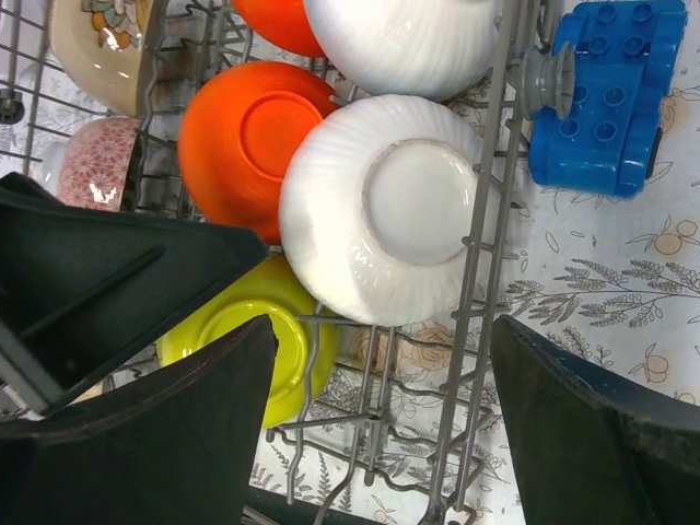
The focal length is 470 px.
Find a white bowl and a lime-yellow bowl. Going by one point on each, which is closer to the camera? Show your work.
White bowl: pixel (377, 196), depth ≈ 19.3 cm
Lime-yellow bowl: pixel (268, 292), depth ≈ 25.6 cm
Comparison: 19.3 < 25.6
Answer: white bowl
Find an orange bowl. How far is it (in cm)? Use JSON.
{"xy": [255, 112], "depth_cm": 24.3}
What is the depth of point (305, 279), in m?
0.225
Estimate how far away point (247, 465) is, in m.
0.122
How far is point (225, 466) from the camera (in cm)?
10.5
